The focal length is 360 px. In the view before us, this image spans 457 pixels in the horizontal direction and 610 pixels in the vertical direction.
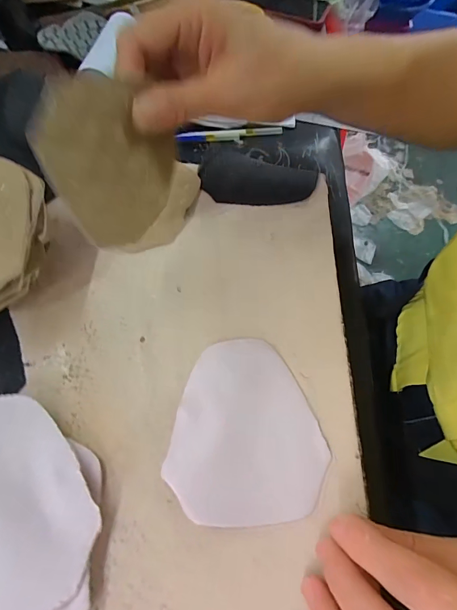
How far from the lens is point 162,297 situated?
0.255m

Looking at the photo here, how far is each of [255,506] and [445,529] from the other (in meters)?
0.180

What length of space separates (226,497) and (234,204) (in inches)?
8.53

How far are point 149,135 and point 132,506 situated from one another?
20.4cm

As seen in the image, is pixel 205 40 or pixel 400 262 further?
pixel 400 262

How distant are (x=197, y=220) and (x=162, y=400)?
0.145 meters

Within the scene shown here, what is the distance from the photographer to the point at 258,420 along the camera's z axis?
0.689ft

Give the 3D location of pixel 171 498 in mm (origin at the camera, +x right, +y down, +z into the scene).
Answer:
(-31, 103, 195)

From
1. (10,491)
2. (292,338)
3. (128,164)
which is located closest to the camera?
(10,491)

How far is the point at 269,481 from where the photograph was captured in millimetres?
198

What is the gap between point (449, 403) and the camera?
234mm

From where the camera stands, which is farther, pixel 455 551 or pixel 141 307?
pixel 141 307

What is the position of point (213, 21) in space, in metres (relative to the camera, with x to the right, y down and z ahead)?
(-0.008, -0.147, 0.188)

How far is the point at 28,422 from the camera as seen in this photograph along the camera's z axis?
0.198 meters

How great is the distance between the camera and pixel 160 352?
0.234m

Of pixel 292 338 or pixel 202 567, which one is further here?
pixel 292 338

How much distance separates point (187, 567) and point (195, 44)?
271mm

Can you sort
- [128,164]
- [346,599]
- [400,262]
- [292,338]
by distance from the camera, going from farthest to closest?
[400,262] > [292,338] > [128,164] > [346,599]

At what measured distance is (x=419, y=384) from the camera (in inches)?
11.89

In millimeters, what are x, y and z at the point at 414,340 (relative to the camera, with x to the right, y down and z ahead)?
(166, 32, 326)

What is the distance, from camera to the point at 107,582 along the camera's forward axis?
0.175m

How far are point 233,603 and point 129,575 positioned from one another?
0.170 ft

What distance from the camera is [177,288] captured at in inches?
10.24
